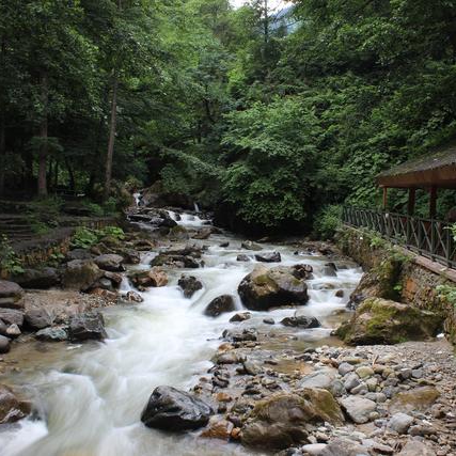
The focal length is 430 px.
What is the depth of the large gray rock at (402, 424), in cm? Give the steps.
Endpoints: (388, 422), (414, 422)
Real size ≈ 29.3 cm
Size in pixels = 414 − 388 = 26 px
Depth = focal length × real size / size in pixels = 430 × 29.3 / 26 = 484.6 cm
